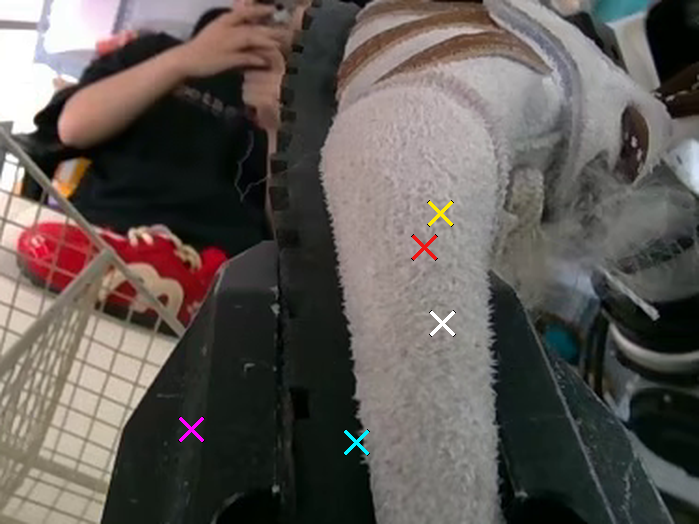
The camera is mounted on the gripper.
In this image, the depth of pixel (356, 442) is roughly 6.3 centimetres.
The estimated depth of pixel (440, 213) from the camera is 6.4 centimetres.
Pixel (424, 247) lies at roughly 6.3 centimetres from the camera.
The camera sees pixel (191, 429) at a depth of 6.2 centimetres.
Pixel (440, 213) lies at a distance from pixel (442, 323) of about 1.0 centimetres.
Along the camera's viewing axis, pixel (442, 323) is 6.1 centimetres out.
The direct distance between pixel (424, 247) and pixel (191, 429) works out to 2.5 centimetres.
